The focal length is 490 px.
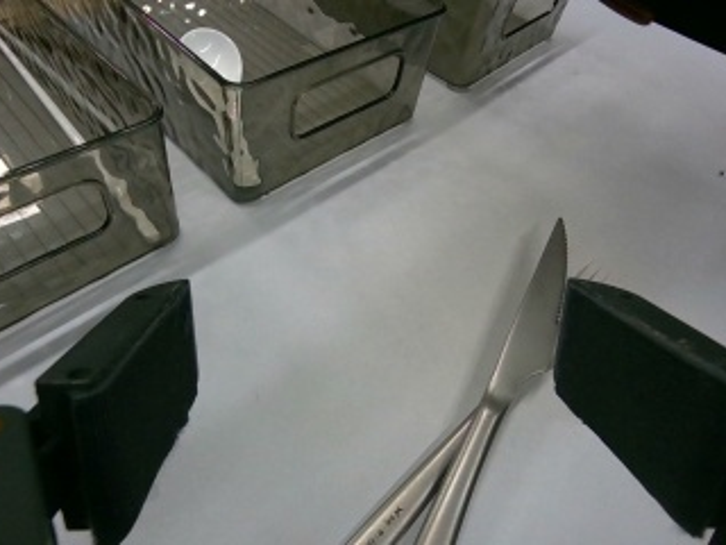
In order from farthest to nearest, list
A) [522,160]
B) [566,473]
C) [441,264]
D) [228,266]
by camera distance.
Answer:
[522,160], [441,264], [228,266], [566,473]

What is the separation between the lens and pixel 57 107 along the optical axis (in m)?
0.29

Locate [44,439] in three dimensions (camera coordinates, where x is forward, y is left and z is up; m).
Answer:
(0.063, 0.043, -0.022)

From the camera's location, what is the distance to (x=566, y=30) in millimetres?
469

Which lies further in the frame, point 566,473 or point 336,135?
point 336,135

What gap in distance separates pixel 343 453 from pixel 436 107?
0.26m

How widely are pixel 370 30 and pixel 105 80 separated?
7.28 inches

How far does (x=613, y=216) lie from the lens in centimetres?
31.8

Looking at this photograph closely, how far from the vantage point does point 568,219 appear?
0.31 meters

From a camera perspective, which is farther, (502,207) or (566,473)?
(502,207)

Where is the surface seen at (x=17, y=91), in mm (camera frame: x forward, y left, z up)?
(300, 220, 115)

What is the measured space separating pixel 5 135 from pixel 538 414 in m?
0.33

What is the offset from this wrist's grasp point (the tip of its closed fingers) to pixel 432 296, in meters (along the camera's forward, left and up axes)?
(0.146, -0.032, -0.005)

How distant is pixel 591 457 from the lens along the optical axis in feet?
0.72

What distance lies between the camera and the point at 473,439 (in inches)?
8.20

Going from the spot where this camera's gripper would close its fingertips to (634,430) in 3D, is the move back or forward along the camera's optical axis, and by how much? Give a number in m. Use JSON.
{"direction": "back", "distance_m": 0.033}

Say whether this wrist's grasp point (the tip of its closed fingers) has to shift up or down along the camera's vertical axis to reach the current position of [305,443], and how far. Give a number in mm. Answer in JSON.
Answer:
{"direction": "down", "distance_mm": 64}

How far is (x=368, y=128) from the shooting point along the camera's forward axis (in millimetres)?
314

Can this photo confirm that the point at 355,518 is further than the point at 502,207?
No

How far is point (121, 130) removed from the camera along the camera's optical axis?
188mm

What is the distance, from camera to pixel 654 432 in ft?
0.25

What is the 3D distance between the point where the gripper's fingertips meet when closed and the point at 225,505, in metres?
0.12

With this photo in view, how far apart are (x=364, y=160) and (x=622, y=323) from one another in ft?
0.82

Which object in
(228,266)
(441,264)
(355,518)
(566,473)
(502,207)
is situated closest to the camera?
(355,518)

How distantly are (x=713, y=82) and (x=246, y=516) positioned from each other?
51.2cm

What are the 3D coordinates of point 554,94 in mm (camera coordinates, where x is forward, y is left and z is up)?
(397, -151, 141)

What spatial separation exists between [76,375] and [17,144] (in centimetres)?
28.0
